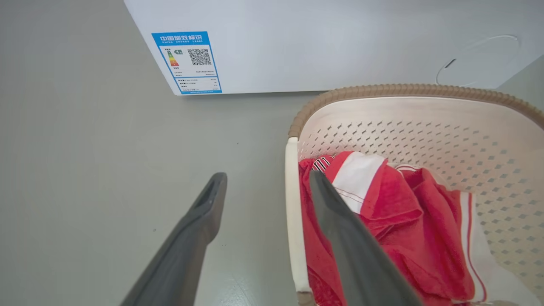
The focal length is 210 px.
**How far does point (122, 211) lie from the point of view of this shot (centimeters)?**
27.4

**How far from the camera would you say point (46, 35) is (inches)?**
16.8

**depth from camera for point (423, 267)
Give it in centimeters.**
18.4

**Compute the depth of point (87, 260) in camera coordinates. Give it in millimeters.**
249

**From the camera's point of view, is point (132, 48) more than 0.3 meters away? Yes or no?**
Yes.

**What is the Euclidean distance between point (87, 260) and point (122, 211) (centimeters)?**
6.9

